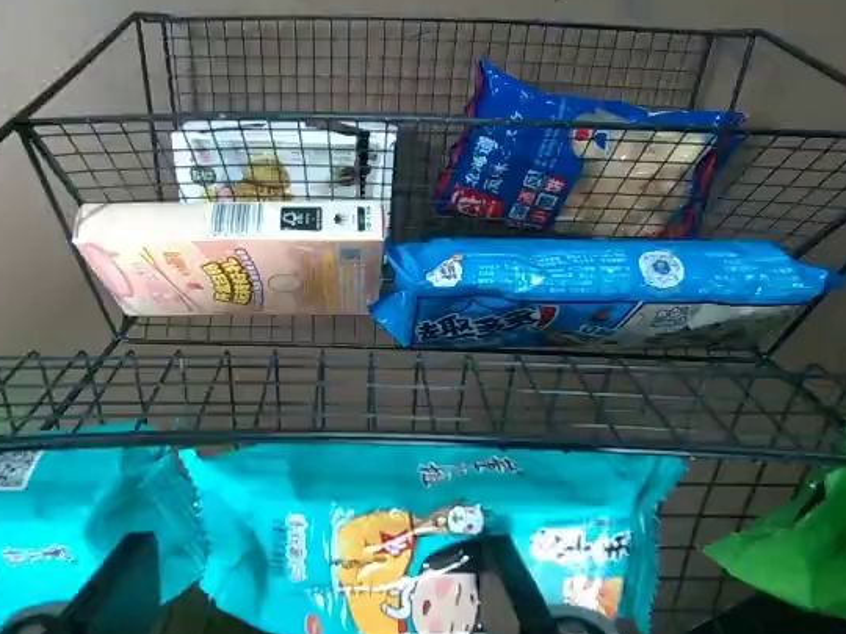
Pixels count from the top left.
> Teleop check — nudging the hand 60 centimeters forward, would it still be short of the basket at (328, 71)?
no
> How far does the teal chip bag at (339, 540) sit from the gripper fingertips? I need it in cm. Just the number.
0.7
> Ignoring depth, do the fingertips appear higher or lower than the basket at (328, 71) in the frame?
lower
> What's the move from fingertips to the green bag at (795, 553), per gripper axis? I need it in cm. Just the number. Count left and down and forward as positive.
(-12.1, +0.2, -0.1)
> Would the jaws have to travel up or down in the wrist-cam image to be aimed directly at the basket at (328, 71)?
up
